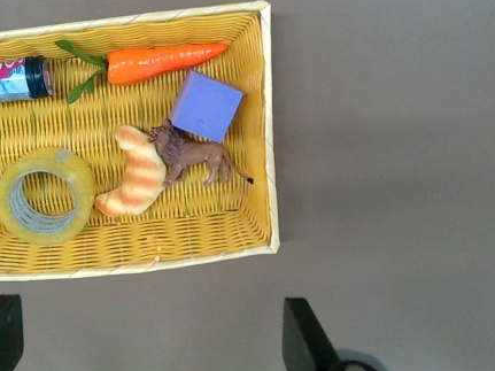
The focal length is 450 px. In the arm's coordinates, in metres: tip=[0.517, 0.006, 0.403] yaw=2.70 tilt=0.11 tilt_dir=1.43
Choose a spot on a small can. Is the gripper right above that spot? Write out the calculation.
Small can: at (24, 78)
Where the gripper would land: (164, 129)
Error right in the picture ~ -0.151 m
Error up in the picture ~ 0.065 m
Picture right, in the arm's axes = (cos(yaw), sin(yaw)) = (cos(2.70), sin(2.70)) = (-0.904, 0.427)
Picture up, in the arm's axes = (-sin(yaw), cos(yaw)) = (-0.427, -0.904)
Move = error right * picture right + error up * picture up = -0.151 * (-0.904, 0.427) + 0.065 * (-0.427, -0.904) = (0.109, -0.123) m
Goal = tip + move = (0.517, 0.006) + (0.109, -0.123) = (0.626, -0.117) m
Length of the move = sqrt(0.109**2 + (-0.123)**2) = 0.164 m
Lined up (within 0.02 m)? 0.164 >= 0.02, so no
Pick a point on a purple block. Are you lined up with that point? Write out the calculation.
Purple block: at (205, 107)
Where the gripper would land: (164, 129)
Error right in the picture ~ 0.045 m
Error up in the picture ~ 0.030 m
Picture right, in the arm's axes = (cos(yaw), sin(yaw)) = (cos(2.70), sin(2.70)) = (-0.904, 0.427)
Picture up, in the arm's axes = (-sin(yaw), cos(yaw)) = (-0.427, -0.904)
Move = error right * picture right + error up * picture up = 0.045 * (-0.904, 0.427) + 0.030 * (-0.427, -0.904) = (-0.053, -0.008) m
Goal = tip + move = (0.517, 0.006) + (-0.053, -0.008) = (0.464, -0.002) m
Length of the move = sqrt((-0.053)**2 + (-0.008)**2) = 0.054 m
Lined up (within 0.02 m)? 0.054 >= 0.02, so no
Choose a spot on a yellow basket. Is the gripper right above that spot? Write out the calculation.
Yellow basket: at (198, 224)
Where the gripper would land: (164, 129)
Error right in the picture ~ 0.040 m
Error up in the picture ~ -0.127 m
Picture right, in the arm's axes = (cos(yaw), sin(yaw)) = (cos(2.70), sin(2.70)) = (-0.904, 0.427)
Picture up, in the arm's axes = (-sin(yaw), cos(yaw)) = (-0.427, -0.904)
Move = error right * picture right + error up * picture up = 0.040 * (-0.904, 0.427) + (-0.127) * (-0.427, -0.904) = (0.018, 0.132) m
Goal = tip + move = (0.517, 0.006) + (0.018, 0.132) = (0.535, 0.138) m
Length of the move = sqrt(0.018**2 + 0.132**2) = 0.133 m
Lined up (within 0.02 m)? 0.133 >= 0.02, so no
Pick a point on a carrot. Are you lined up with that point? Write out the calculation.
Carrot: at (129, 67)
Where the gripper would land: (164, 129)
Error right in the picture ~ -0.037 m
Error up in the picture ~ 0.074 m
Picture right, in the arm's axes = (cos(yaw), sin(yaw)) = (cos(2.70), sin(2.70)) = (-0.904, 0.427)
Picture up, in the arm's axes = (-sin(yaw), cos(yaw)) = (-0.427, -0.904)
Move = error right * picture right + error up * picture up = -0.037 * (-0.904, 0.427) + 0.074 * (-0.427, -0.904) = (0.002, -0.083) m
Goal = tip + move = (0.517, 0.006) + (0.002, -0.083) = (0.519, -0.077) m
Length of the move = sqrt(0.002**2 + (-0.083)**2) = 0.083 m
Lined up (within 0.02 m)? 0.083 >= 0.02, so no
